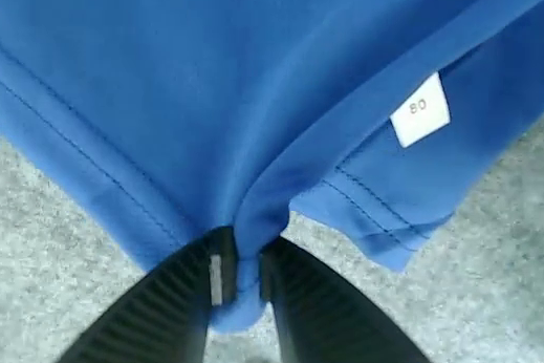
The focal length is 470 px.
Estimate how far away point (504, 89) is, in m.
0.150
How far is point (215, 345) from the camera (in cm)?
20.3
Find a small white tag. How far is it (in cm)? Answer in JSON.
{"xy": [419, 109], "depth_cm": 14.5}
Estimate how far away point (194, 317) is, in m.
0.099
